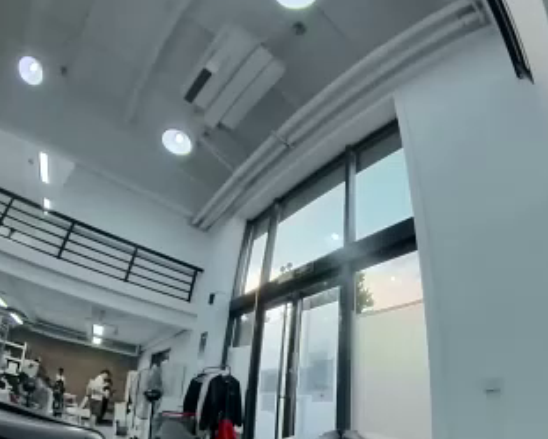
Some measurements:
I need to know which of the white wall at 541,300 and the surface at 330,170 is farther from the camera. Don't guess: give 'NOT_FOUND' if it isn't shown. The surface at 330,170.
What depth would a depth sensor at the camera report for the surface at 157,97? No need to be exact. 5.2 meters.
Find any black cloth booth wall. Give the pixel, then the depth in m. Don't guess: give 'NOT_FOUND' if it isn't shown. NOT_FOUND
